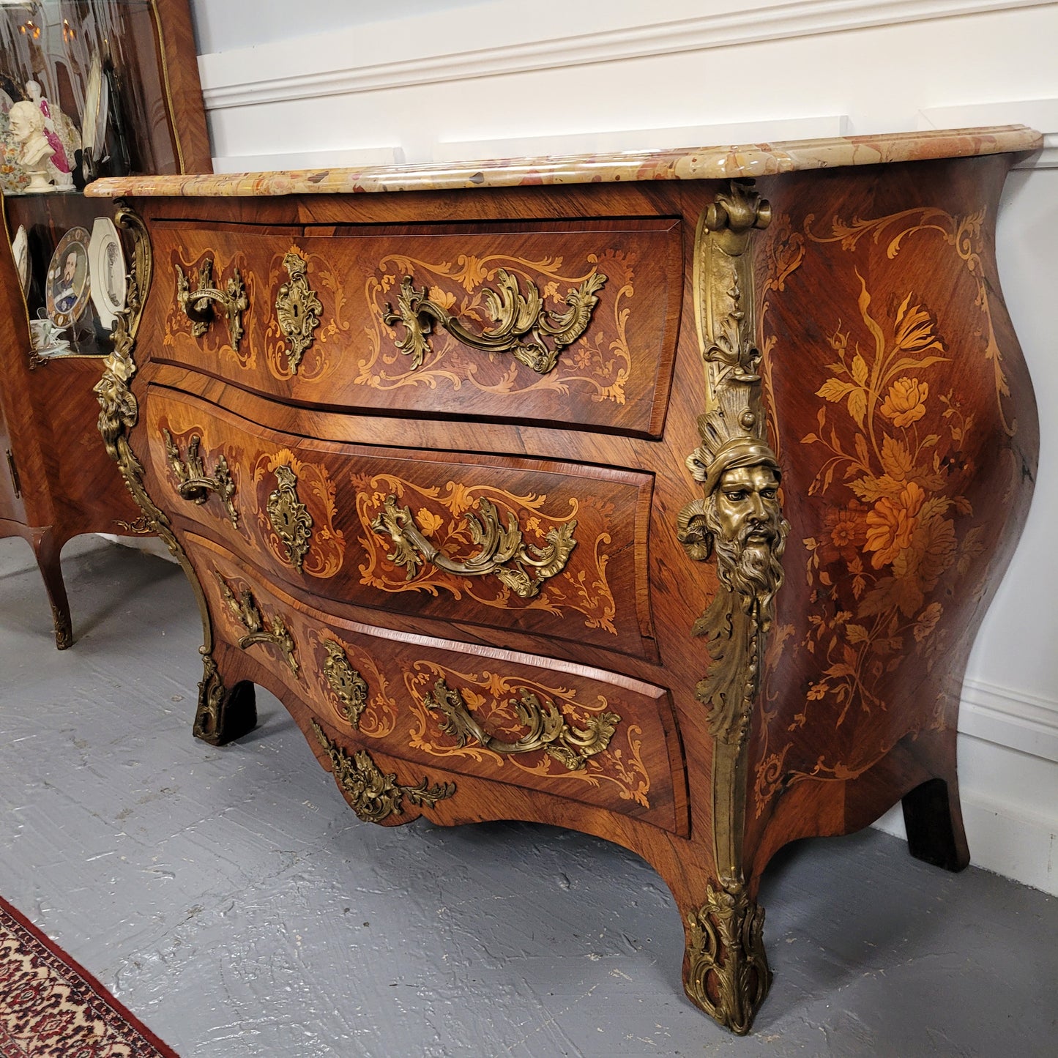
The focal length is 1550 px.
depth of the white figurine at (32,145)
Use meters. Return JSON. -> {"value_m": 3.007}
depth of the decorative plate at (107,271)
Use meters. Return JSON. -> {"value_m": 3.131}
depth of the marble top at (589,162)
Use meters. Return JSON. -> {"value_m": 1.649}
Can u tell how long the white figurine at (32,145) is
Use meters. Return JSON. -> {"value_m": 0.177}
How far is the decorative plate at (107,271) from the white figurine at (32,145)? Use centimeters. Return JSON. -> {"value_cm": 27.9}
